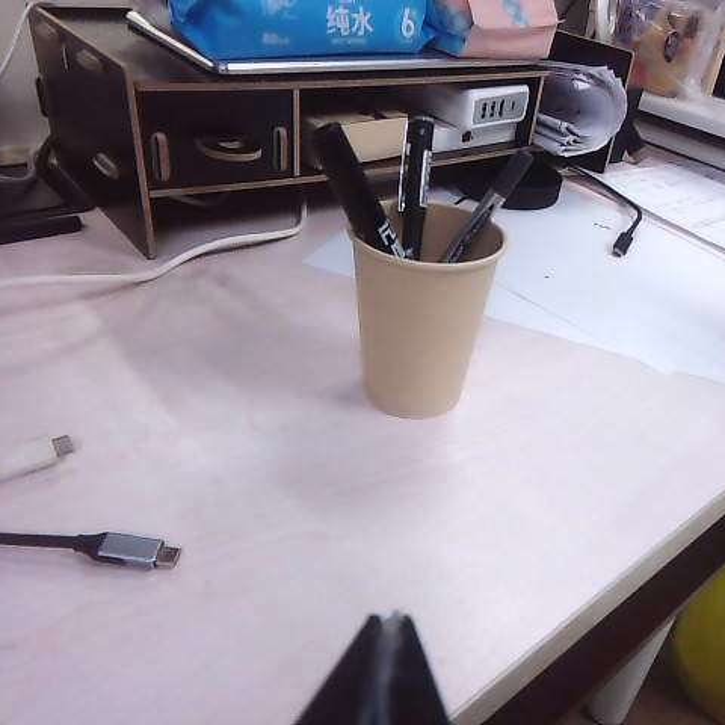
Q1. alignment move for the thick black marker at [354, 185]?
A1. left: 38 millimetres, then up: 5 millimetres

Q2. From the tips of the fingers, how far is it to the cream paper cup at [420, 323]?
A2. 232 millimetres

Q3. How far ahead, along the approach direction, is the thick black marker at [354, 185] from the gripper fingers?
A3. 228 millimetres

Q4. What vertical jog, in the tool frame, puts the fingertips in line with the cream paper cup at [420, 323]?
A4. down: 59 millimetres

